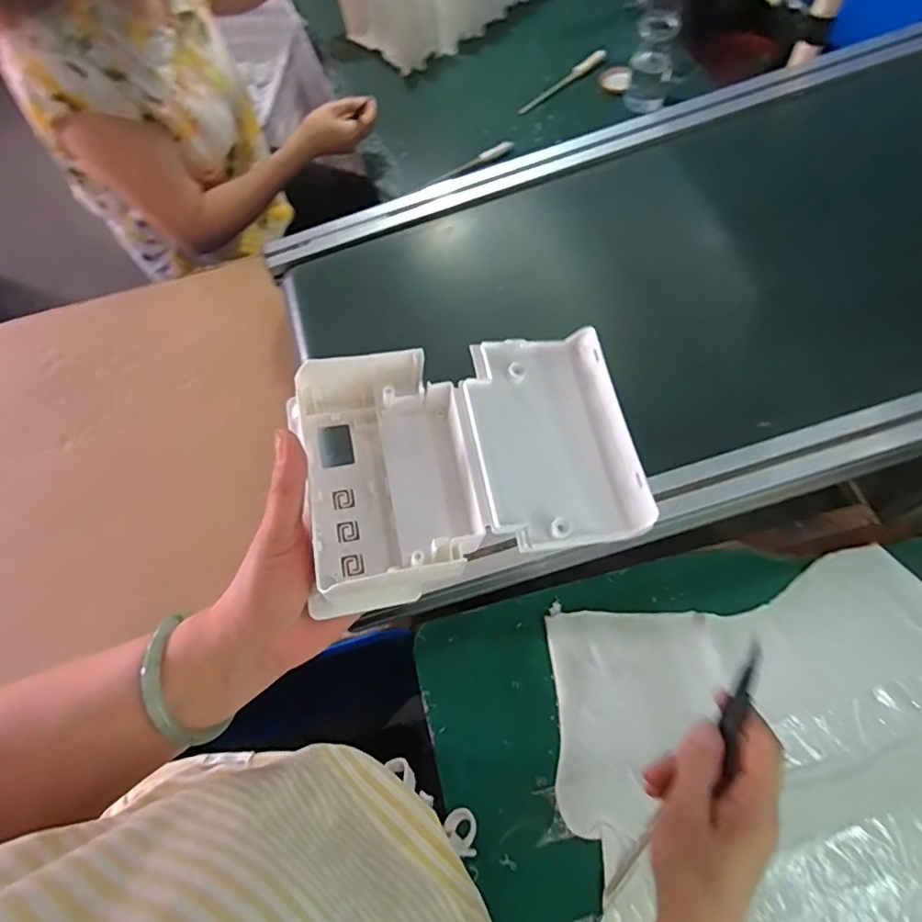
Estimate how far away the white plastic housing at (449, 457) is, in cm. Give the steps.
Edges: (304, 502), (642, 464)
True size ≈ 20.2 cm
Size in pixels = √((642 - 304)² + (502 - 464)²) = 340 px
Focal length ≈ 560 px
Depth = focal length · true size / size in pixels = 560 · 20.2 / 340 = 33.3 cm
